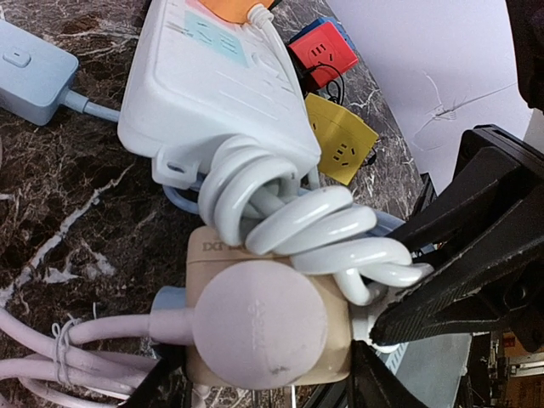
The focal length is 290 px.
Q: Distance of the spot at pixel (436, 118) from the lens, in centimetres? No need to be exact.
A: The camera is 58 centimeters from the spot at pixel (436, 118).
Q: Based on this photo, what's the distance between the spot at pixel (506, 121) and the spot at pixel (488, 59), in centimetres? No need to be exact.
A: It's about 14 centimeters.
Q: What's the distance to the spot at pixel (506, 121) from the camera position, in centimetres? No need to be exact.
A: The spot at pixel (506, 121) sits about 48 centimeters away.
